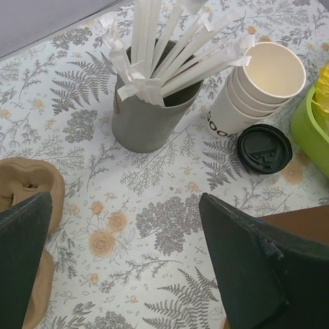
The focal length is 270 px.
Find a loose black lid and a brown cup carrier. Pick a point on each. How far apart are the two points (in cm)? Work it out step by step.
Loose black lid: at (264, 148), depth ≈ 47.7 cm
Brown cup carrier: at (17, 195), depth ≈ 38.6 cm
Gap across the image ≈ 40.8 cm
Depth gap = 47.7 - 38.6 = 9.1 cm
Straight-line distance = sqrt(gap across the image^2 + depth gap^2) = sqrt(40.8^2 + 9.1^2) = 41.8 cm
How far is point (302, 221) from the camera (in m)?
0.337
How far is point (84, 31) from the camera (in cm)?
52.5
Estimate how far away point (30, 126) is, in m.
0.456
